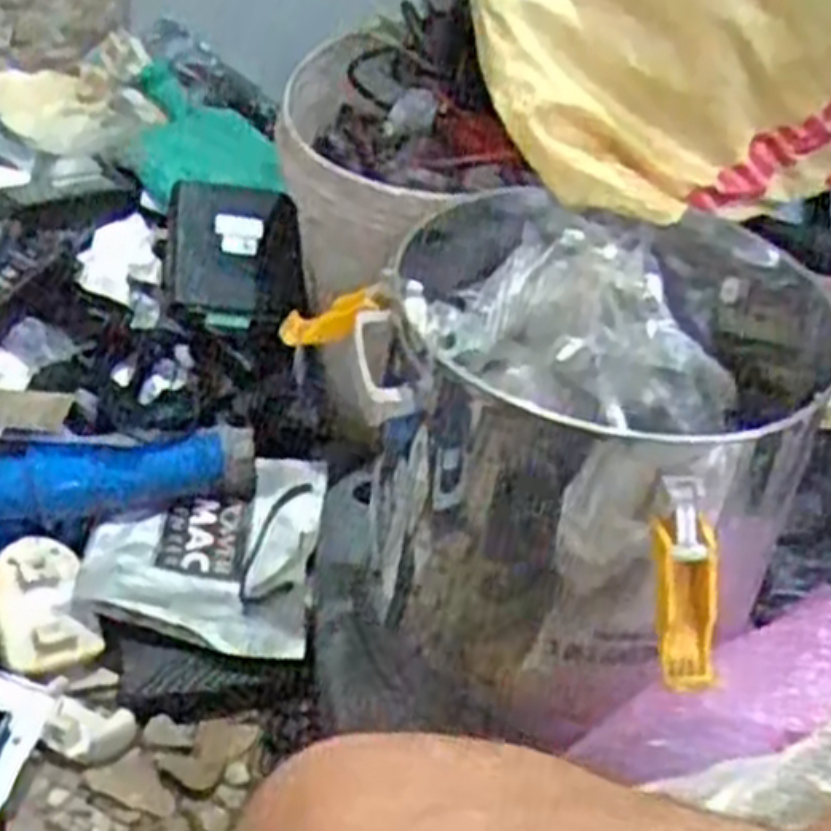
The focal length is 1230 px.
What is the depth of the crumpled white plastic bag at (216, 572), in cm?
105.9
